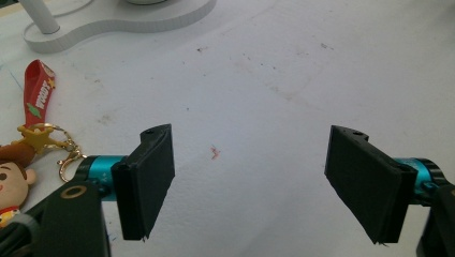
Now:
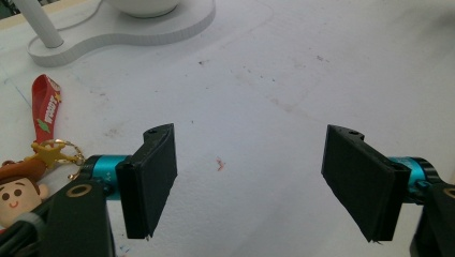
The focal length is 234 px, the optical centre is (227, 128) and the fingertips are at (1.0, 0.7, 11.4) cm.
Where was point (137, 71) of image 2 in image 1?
[134, 58]
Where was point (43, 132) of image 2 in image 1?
[33, 116]
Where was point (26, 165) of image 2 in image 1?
[13, 149]
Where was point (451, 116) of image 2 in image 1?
out of view
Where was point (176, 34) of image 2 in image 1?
[175, 21]
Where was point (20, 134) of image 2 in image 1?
[12, 119]
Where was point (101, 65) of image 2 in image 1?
[97, 52]
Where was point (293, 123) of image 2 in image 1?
[293, 112]
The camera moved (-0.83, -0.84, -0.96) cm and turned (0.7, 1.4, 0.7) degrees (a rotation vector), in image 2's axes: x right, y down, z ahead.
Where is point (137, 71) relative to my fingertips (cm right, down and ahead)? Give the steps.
Match in image 1: (134, 58)
Lens distortion: small, but the point shifts too little to triangulate reliably
Depth ≈ 26.8 cm
Right of the camera = (x − centre x) × depth ÷ focal length = (137 − 227) × 26.8 ÷ 234 = -10.3 cm
Down from the camera = (y − centre y) × depth ÷ focal length = (71 − 128) × 26.8 ÷ 234 = -6.5 cm
From the fingertips = (right, down, depth) − fingertips = (-10.3, -6.5, 26.8) − (1.0, 0.7, 11.4) = (-11.3, -7.2, 15.4) cm
Is that point where the fingertips would close? no
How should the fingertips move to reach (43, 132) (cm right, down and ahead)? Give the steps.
Match in image 1: (33, 116)
Lens distortion: small
With the camera's turn undone = (33, 116) rotated by (-0.7, -1.4, -0.7) degrees = (23, 121)
Shift in x = 23 − 43 = -20 px
Pixels from centre = 23 − 227 = -204 px
Depth = (focal length × move right − pixels from centre × move ahead) ÷ shift = (234 × (-0.83) − (-204) × (-0.96)) ÷ (-20) = (-194.22 − 195.84) ÷ (-20) = -390.06 ÷ (-20) = 19.5 cm
Right of the camera ≈ -15.6 cm
Down from the camera ≈ 0.3 cm
From the fingertips = (right, down, depth) − fingertips = (-15.6, 0.3, 19.5) − (1.0, 0.7, 11.4) = (-16.6, -0.4, 8.1) cm
Is that point where the fingertips would close? no
